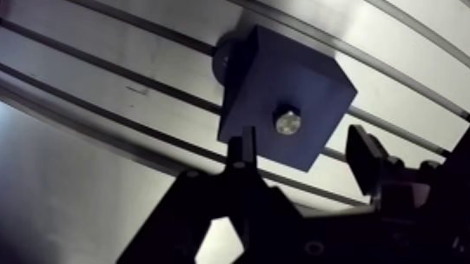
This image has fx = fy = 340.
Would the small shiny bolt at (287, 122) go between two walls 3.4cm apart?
yes
